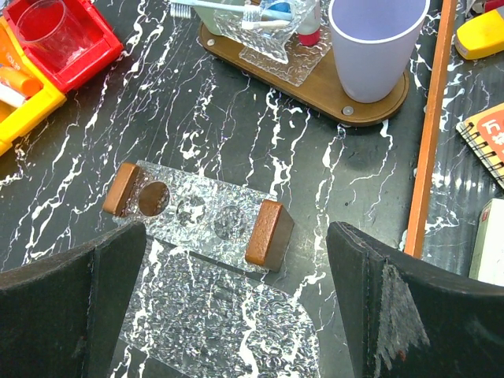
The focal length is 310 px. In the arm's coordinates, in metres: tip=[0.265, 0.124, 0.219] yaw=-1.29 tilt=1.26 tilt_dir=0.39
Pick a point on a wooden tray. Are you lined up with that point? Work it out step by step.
Wooden tray: at (320, 90)
Where the gripper would land if lowered straight down: (298, 271)
Error right in the picture ≈ 0.043 m
Error up in the picture ≈ 0.201 m
Picture right, in the arm's axes = (cos(yaw), sin(yaw)) = (cos(-1.29), sin(-1.29)) = (0.277, -0.961)
Picture up, in the arm's axes = (-sin(yaw), cos(yaw)) = (0.961, 0.277)
Move = error right · picture right + error up · picture up = 0.043 · (0.277, -0.961) + 0.201 · (0.961, 0.277) = (0.205, 0.014) m
Goal = tip + move = (0.265, 0.124) + (0.205, 0.014) = (0.470, 0.138) m
Distance to move = √(0.205² + 0.014²) = 0.205 m
Lined up (within 0.02 m)? 0.205 ≥ 0.02, so no
